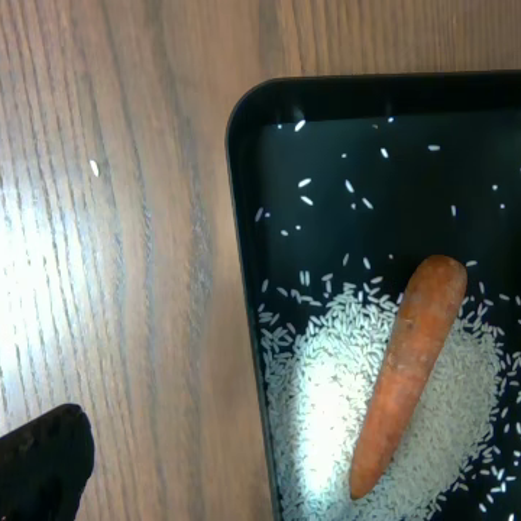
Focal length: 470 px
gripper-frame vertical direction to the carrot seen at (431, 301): down
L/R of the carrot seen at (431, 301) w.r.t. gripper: right
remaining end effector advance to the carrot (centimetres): 12
